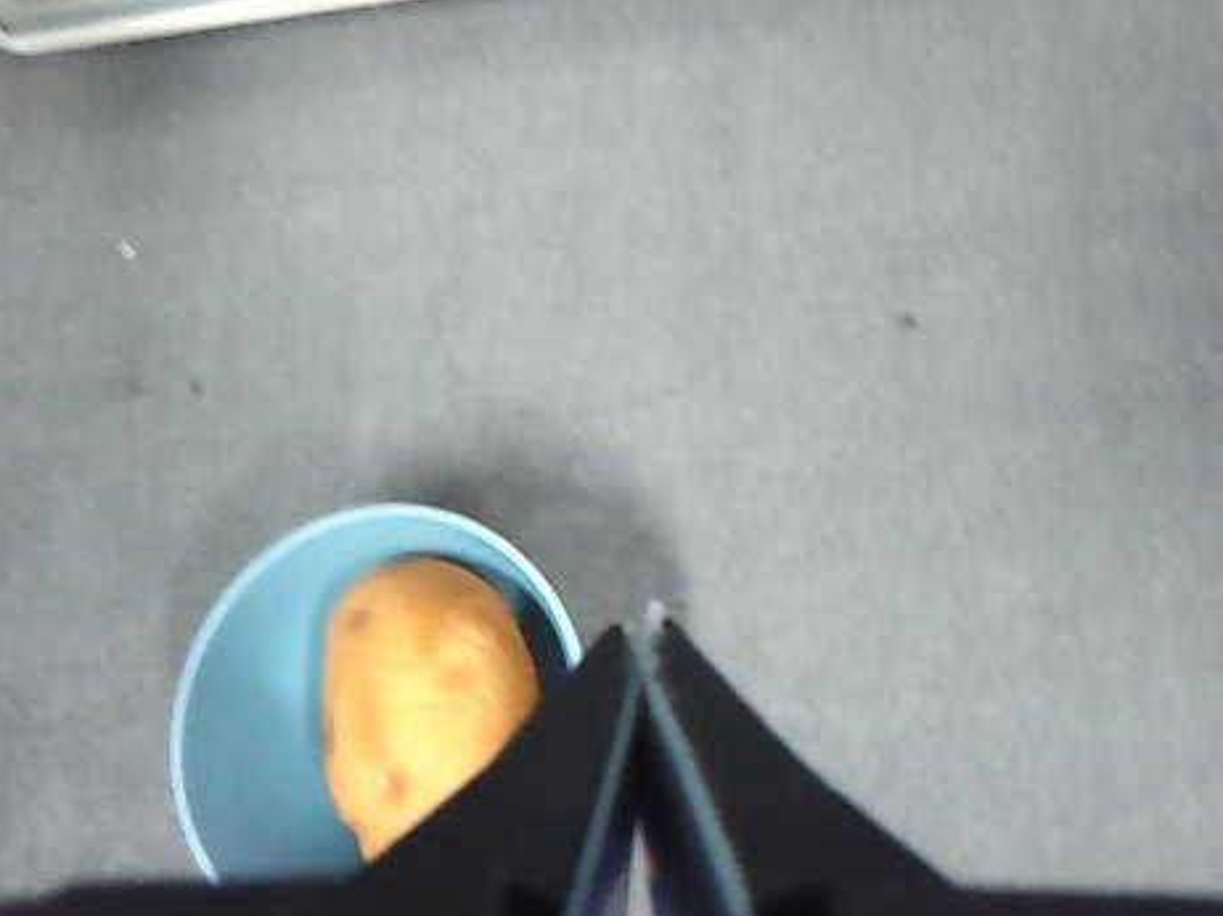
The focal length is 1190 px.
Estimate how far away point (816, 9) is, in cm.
41.5
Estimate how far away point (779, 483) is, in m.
0.377
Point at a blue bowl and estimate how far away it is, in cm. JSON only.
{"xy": [247, 702], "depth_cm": 35.2}
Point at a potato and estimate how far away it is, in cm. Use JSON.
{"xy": [422, 692], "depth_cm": 32.0}
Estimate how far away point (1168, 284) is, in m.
0.370
